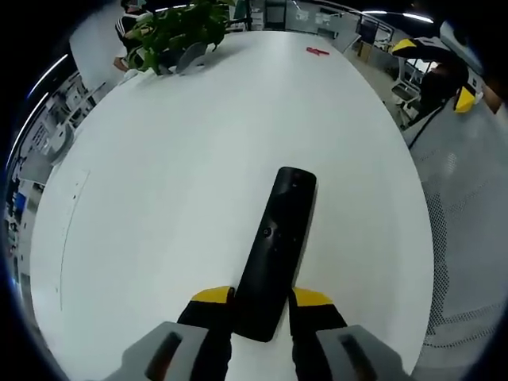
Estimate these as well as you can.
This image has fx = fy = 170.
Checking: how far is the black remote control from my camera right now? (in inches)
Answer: Approx. 4.2 inches.
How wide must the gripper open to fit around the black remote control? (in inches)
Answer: Approx. 1.4 inches.
